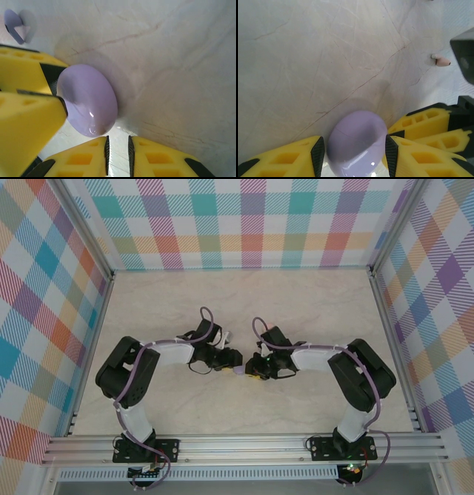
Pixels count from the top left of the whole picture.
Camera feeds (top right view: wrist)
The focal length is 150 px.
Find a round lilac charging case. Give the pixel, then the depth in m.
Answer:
(356,141), 0.092 m

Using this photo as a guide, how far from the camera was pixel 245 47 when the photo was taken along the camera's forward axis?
0.195ft

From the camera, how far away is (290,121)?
78 mm

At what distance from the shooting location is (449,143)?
0.103 meters

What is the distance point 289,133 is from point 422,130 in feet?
0.349

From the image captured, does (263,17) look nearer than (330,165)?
Yes

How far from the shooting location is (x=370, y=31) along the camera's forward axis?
0.104 metres

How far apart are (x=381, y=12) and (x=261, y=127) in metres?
0.107

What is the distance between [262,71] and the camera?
65 millimetres

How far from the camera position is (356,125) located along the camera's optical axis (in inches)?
3.72

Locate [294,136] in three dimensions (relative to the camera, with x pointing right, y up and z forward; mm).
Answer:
(-34, -27, 81)

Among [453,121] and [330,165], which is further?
[453,121]

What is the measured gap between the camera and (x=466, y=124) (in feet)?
0.399

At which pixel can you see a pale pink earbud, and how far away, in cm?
(440,62), 19.1 cm

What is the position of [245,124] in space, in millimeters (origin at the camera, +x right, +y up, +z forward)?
(-49, -16, 65)

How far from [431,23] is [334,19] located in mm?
133

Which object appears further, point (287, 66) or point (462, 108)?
point (462, 108)

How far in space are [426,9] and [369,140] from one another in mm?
147

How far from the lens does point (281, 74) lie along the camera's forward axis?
71 mm
